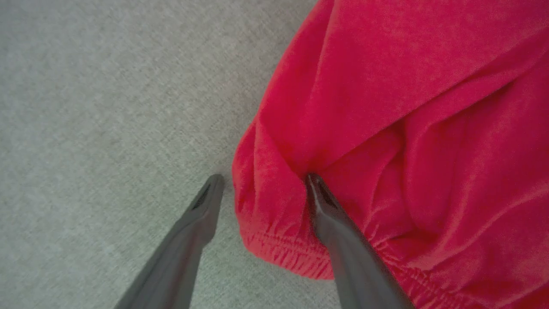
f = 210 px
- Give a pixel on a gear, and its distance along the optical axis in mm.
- This photo doesn't show any gear.
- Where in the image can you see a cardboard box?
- I don't see a cardboard box.
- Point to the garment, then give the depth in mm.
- column 386, row 128, 100 millimetres
